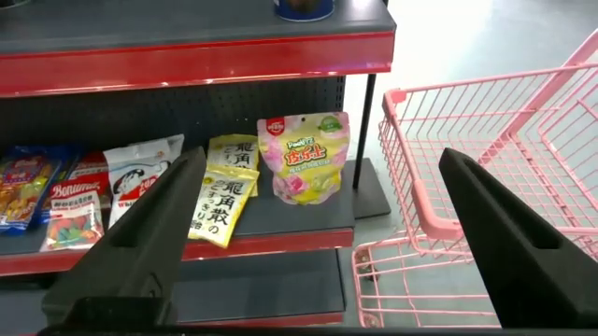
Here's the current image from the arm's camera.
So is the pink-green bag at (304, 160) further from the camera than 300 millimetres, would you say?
Yes.
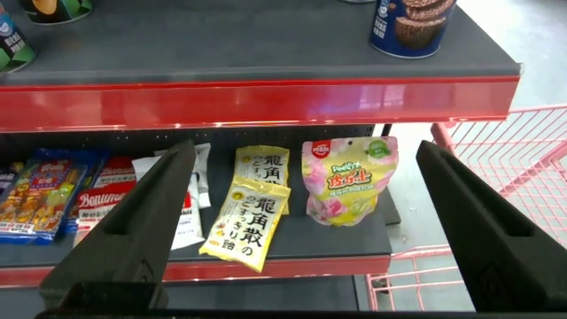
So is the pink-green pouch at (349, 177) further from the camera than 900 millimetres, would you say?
No.
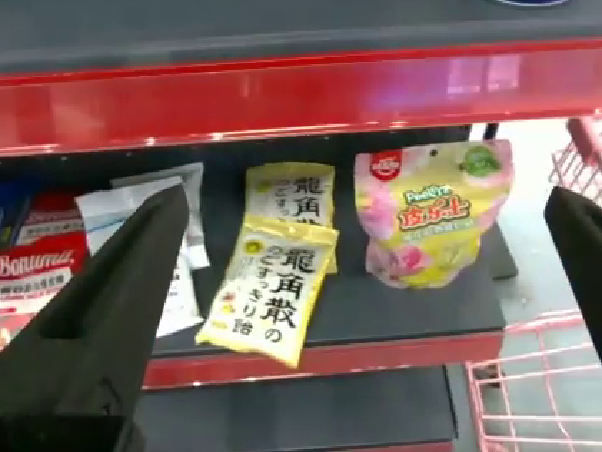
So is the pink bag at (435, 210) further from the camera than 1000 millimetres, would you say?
No.
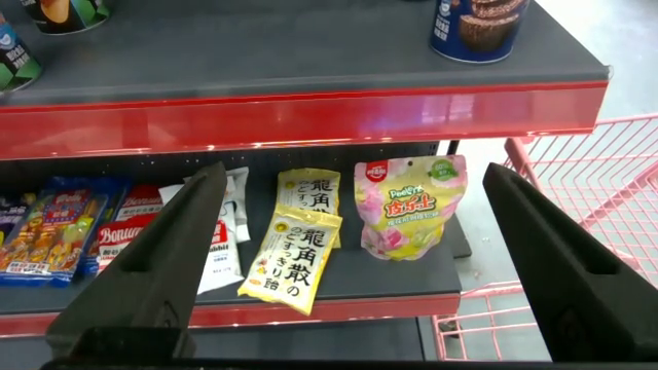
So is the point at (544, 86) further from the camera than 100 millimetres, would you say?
Yes.
